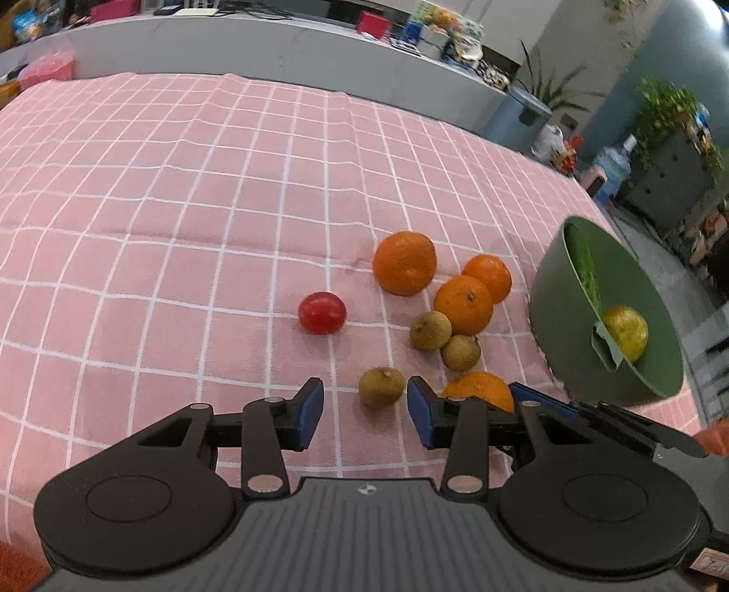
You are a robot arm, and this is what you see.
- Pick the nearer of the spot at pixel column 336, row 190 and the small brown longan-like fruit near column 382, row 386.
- the small brown longan-like fruit near column 382, row 386
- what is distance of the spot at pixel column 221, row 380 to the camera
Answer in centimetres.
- about 17.7 centimetres
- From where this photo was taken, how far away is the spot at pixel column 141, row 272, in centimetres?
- about 19.6 centimetres
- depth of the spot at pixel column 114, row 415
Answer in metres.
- about 0.141 metres
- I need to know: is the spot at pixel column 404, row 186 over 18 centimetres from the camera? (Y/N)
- Y
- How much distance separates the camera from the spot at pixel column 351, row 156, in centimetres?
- about 35.1 centimetres
